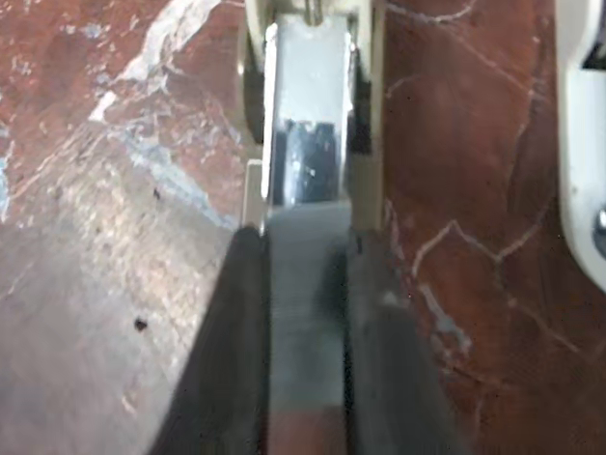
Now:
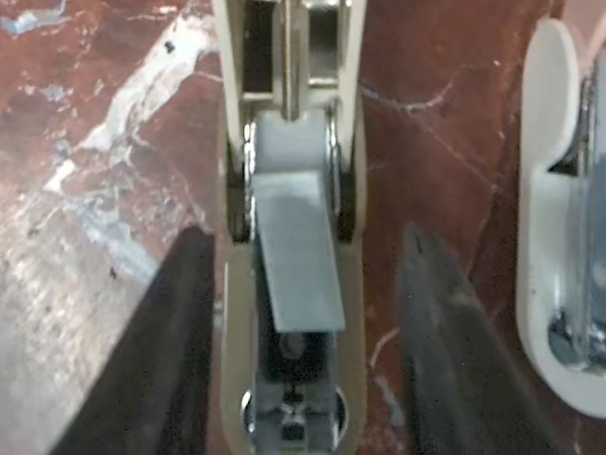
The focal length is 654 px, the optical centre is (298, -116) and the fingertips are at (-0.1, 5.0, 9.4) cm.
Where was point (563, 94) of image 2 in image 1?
out of view
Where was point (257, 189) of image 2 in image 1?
[279, 91]
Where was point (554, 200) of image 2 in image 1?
[589, 96]
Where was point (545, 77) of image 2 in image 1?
out of view
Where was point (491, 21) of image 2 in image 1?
out of view
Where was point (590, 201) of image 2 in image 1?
out of view
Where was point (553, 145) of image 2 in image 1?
[581, 38]
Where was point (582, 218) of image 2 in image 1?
out of view
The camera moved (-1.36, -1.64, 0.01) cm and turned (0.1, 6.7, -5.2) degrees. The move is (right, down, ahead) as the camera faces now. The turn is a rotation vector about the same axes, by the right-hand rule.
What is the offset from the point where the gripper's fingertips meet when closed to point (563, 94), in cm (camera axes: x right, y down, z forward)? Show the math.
Match in image 1: out of view, so can't triangulate
Depth by eye ≈ 12.3 cm
Right of the camera ≈ 5.0 cm
Down from the camera ≈ 3.7 cm
From the fingertips = (right, down, depth) − fingertips = (5.0, 3.7, 12.3) − (-0.1, 5.0, 9.4) = (5.1, -1.3, 2.9) cm
Between the fingers? no
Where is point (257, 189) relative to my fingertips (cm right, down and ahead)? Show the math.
Match in image 1: (279, 91)
Lens distortion: small
Corrected for the turn = (279, 91) rotated by (-0.1, -6.7, 5.2) degrees = (183, 89)
Parallax in y = 89 − 189 = -100 px
Pixels from centre = 89 − (-116) = 205 px
Depth = (focal length × move down − pixels from centre × move ahead) / parallax = (654 × (-1.64) − 205 × 0.01) / (-100) = (-1072.56 − 2.05) / (-100) = -1074.61 / (-100) = 10.7 cm
Right of the camera ≈ -0.7 cm
Down from the camera ≈ 4.7 cm
From the fingertips = (right, down, depth) − fingertips = (-0.7, 4.7, 10.7) − (-0.1, 5.0, 9.4) = (-0.6, -0.3, 1.3) cm
Between the fingers? maybe
